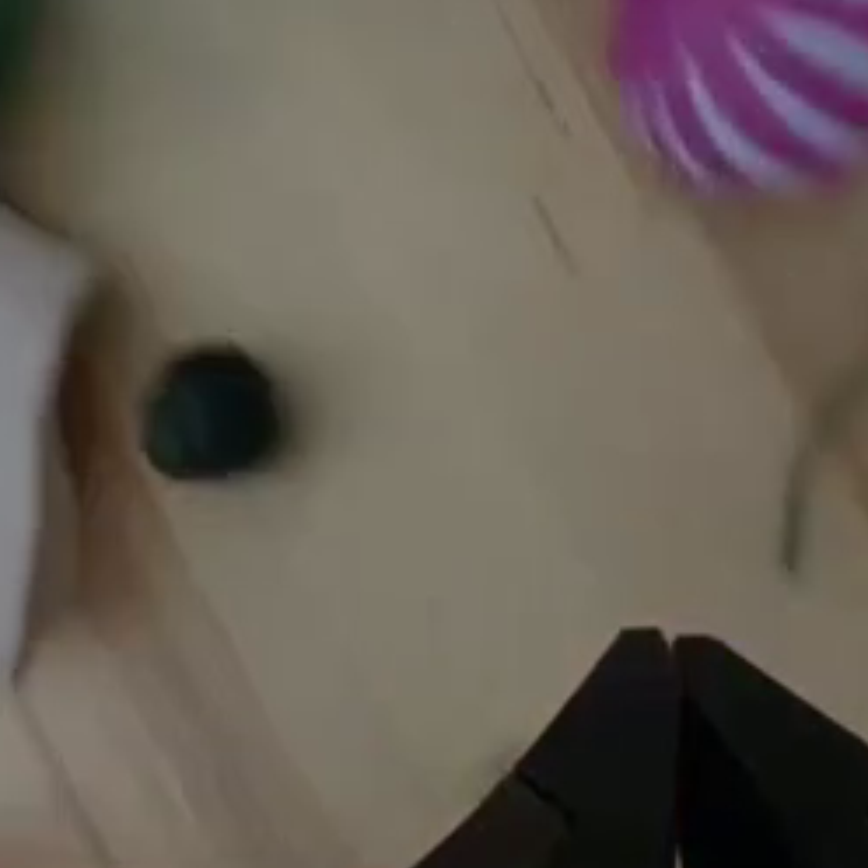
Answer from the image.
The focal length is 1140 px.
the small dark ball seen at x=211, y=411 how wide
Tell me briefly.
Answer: Looks like 2.6 cm.
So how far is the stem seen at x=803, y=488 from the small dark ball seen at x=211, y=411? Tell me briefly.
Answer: Straight line: 10.2 cm.
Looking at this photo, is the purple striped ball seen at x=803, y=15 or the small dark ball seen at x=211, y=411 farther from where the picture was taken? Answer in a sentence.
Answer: The more distant is the small dark ball.
